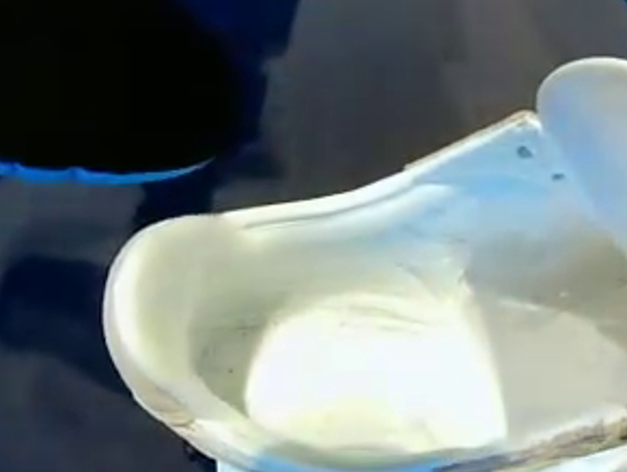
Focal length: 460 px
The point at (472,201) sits 13.5 cm from the camera.
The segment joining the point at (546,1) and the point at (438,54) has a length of 15.6 cm.
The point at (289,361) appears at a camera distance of 16.9 cm.
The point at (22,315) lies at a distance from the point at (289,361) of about 18.2 cm.
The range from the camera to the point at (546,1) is 33.4 cm.
